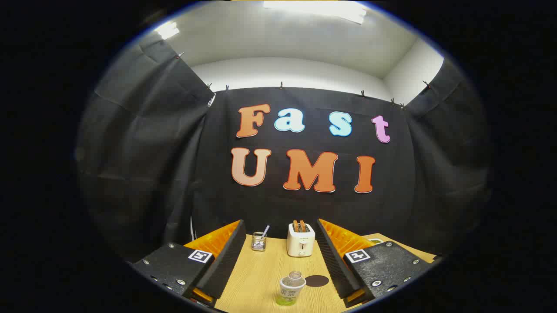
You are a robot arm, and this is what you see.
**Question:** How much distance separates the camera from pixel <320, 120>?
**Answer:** 1026 mm

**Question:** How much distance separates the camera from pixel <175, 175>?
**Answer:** 762 mm

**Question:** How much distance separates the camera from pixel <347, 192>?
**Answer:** 865 mm

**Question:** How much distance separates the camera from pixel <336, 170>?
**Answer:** 904 mm

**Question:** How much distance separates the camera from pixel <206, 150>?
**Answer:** 976 mm

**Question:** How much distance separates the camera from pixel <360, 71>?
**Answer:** 2052 mm

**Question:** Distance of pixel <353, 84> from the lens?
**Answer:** 1870 mm

